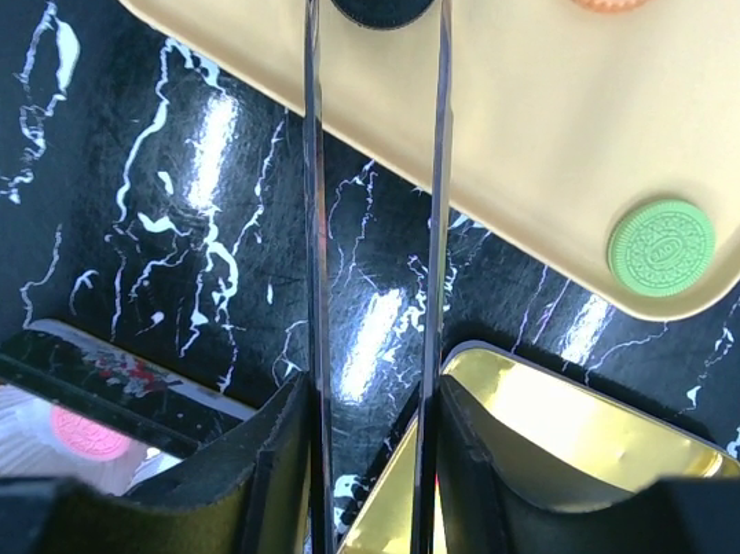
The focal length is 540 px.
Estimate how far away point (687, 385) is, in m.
0.28
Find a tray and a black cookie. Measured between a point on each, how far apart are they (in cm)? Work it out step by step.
Tray: pixel (592, 113), depth ≈ 22.7 cm
Black cookie: pixel (376, 3), depth ≈ 20.7 cm
Difference across the image ≈ 9.8 cm
Depth difference = 22.7 - 20.7 = 2.0 cm
Total distance = sqrt(difference across the image^2 + depth difference^2) = sqrt(9.8^2 + 2.0^2) = 10.0 cm
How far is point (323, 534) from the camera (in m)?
0.12
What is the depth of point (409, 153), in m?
0.23
